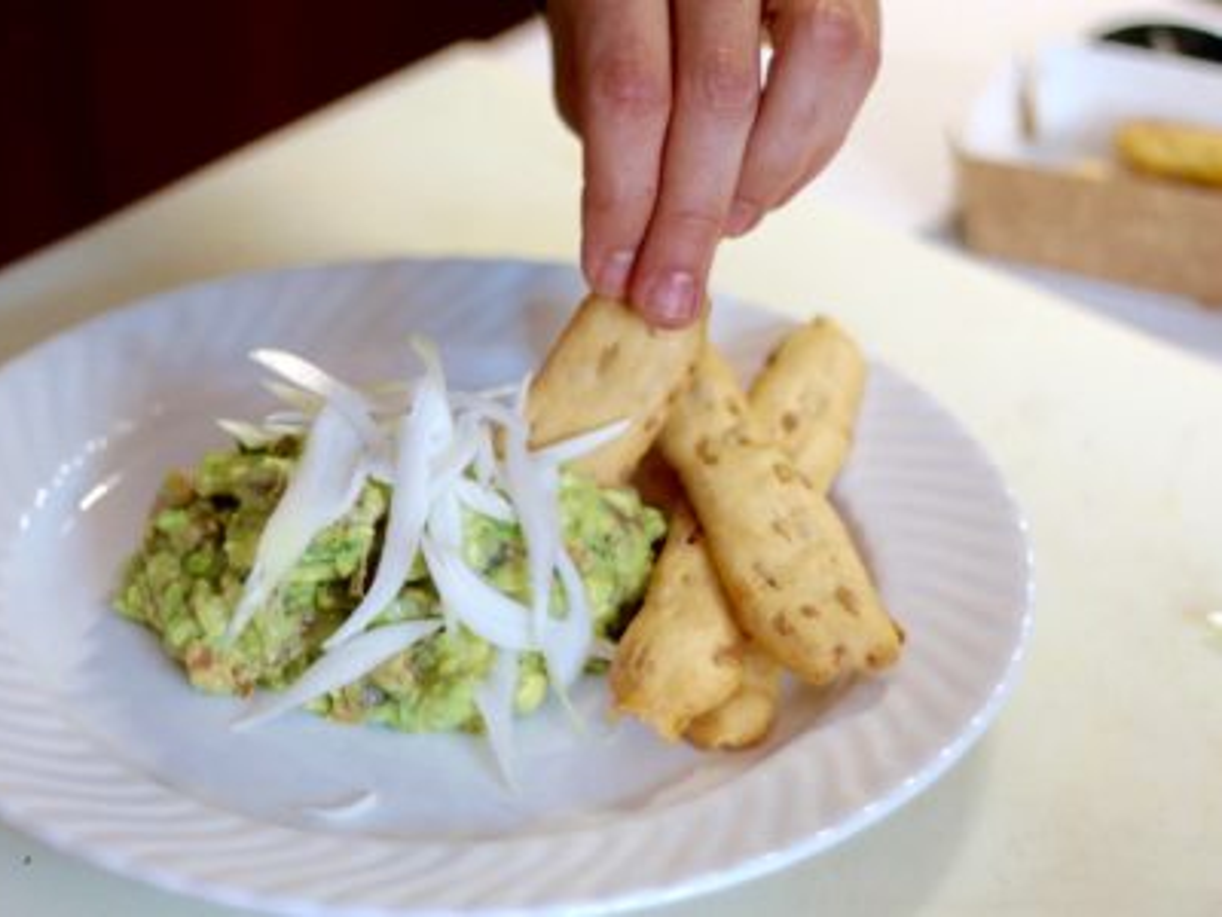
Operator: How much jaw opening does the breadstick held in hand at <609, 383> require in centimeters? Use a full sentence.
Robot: The span of the breadstick held in hand at <609, 383> from edge to edge is 3.1cm.
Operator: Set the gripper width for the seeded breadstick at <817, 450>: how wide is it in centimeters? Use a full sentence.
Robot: A gripper closing on the seeded breadstick at <817, 450> needs an opening of about 2.6cm.
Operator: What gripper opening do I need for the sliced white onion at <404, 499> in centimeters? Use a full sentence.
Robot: The true width of the sliced white onion at <404, 499> is 0.8cm.
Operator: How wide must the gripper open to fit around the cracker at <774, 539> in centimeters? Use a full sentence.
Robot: The real width of the cracker at <774, 539> is roughly 2.9cm.
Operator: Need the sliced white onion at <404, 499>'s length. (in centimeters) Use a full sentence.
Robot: A ruler laid along the sliced white onion at <404, 499> would read about 6.6cm.
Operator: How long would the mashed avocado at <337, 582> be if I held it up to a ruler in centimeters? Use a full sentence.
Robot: Judging from the image, the mashed avocado at <337, 582> is about 11.4cm long.
